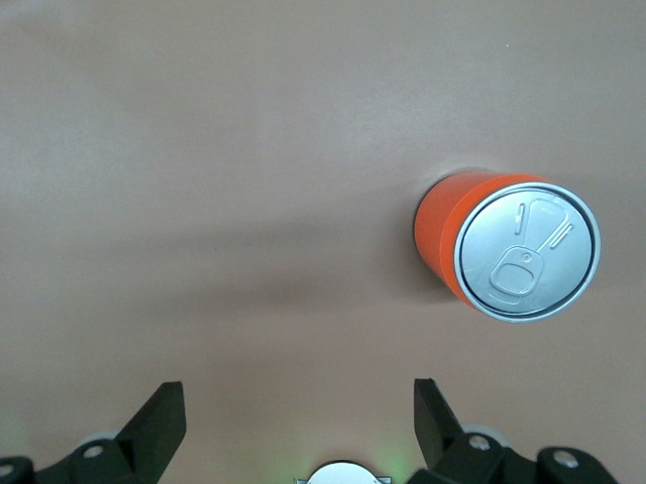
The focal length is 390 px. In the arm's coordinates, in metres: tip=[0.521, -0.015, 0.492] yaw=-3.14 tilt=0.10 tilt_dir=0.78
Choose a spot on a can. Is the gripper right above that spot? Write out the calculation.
Can: pixel (510, 239)
Where the gripper would land: (336, 224)
Gap right in the picture ~ 0.204 m
Gap up in the picture ~ 0.010 m, ignoring height (the point only appears below the landing spot because of the viewpoint)
Picture right, in the arm's axes = (cos(yaw), sin(yaw)) = (cos(-3.14), sin(-3.14)) = (-1.000, -0.002)
Picture up, in the arm's axes = (-sin(yaw), cos(yaw)) = (0.002, -1.000)
Move = gap right * picture right + gap up * picture up = 0.204 * (-1.000, -0.002) + 0.010 * (0.002, -1.000) = (-0.204, -0.010) m
New position = tip + move = (0.521, -0.015) + (-0.204, -0.010) = (0.317, -0.025) m
Length of the move = sqrt((-0.204)**2 + (-0.010)**2) = 0.204 m
Lined up (within 0.02 m)? 0.204 >= 0.02, so no
